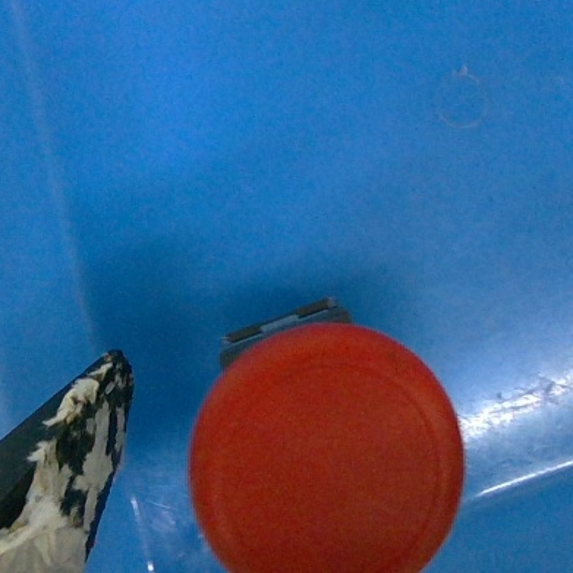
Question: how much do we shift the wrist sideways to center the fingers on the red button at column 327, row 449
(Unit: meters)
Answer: 0.010m to the left

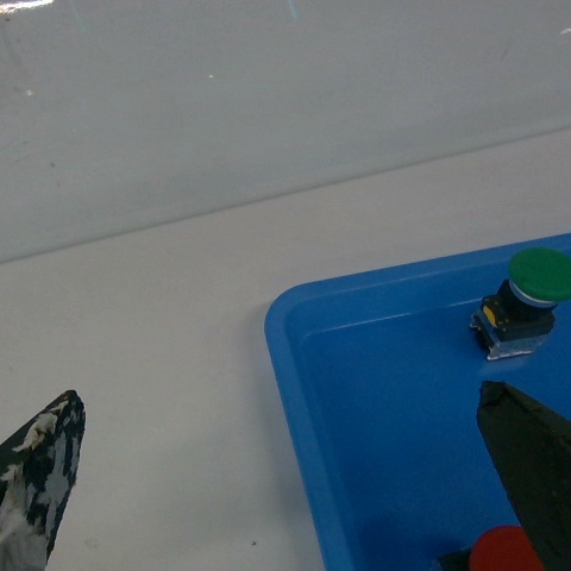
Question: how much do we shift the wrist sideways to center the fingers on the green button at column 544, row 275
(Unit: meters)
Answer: 0.158m to the right

